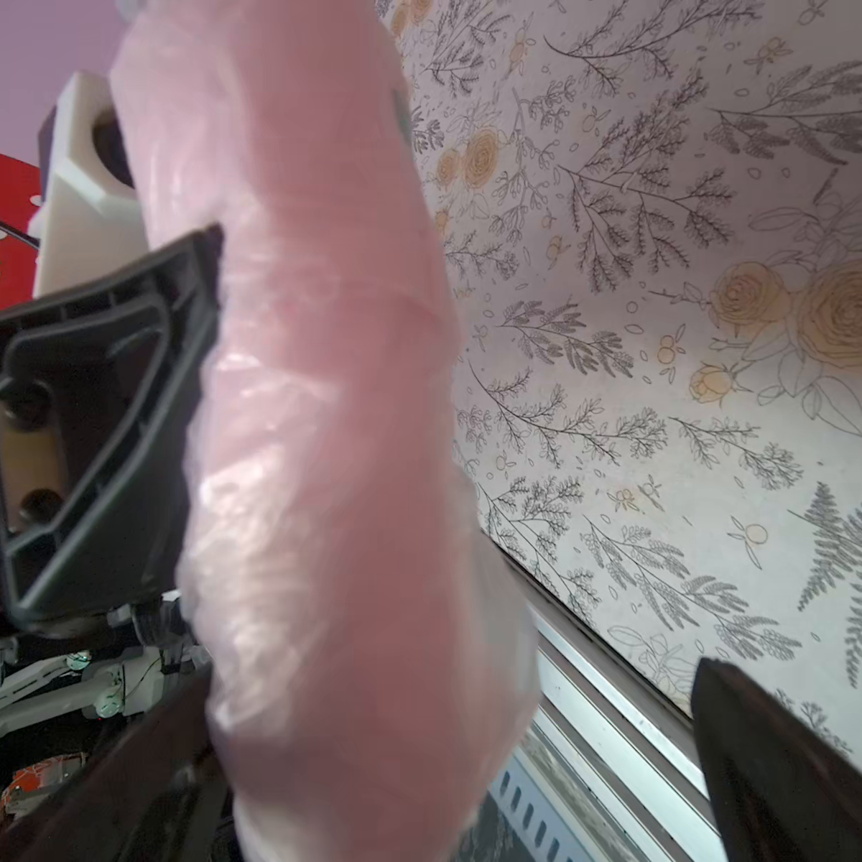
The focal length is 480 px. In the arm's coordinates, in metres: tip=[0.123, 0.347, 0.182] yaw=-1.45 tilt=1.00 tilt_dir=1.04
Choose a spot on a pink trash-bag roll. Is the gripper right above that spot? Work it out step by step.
Pink trash-bag roll: pixel (222, 109)
Where the gripper would land: (780, 573)
Error right in the picture ≈ -0.002 m
Error up in the picture ≈ 0.094 m
Picture right, in the arm's axes = (cos(yaw), sin(yaw)) = (cos(-1.45), sin(-1.45)) = (0.121, -0.993)
Picture up, in the arm's axes = (-sin(yaw), cos(yaw)) = (0.993, 0.121)
Move = error right * picture right + error up * picture up = -0.002 * (0.121, -0.993) + 0.094 * (0.993, 0.121) = (0.093, 0.013) m
Target = tip + move = (0.123, 0.347) + (0.093, 0.013) = (0.216, 0.360) m
Length of the move = sqrt(0.093^2 + 0.013^2) = 0.094 m
Lined up (within 0.02 m)? 0.094 >= 0.02, so no
